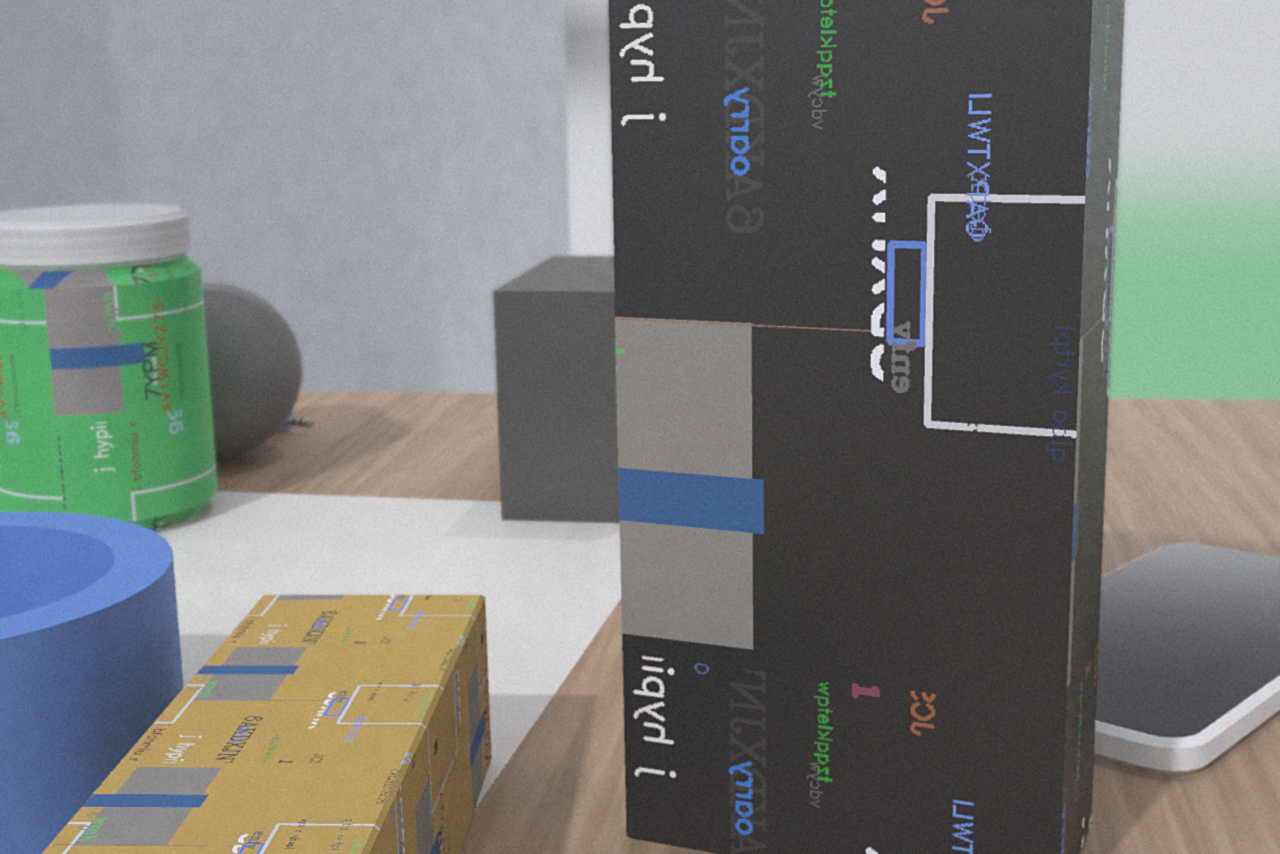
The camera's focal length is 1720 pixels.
| the spot at pixel <1125, 600> depth | 44.4 cm |
| the block seen at <558, 392> distance from viewpoint | 54.8 cm |
| spatial distance the spot at pixel <915, 849> to the phone seen at <1186, 655> | 12.5 cm |
